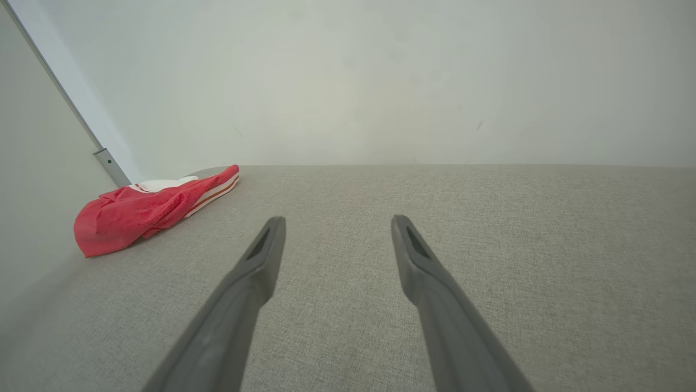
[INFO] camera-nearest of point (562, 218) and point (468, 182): point (562, 218)
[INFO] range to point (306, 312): 0.195 m
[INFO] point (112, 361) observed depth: 0.202 m
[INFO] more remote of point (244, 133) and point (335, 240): point (244, 133)
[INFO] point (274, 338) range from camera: 0.185 m
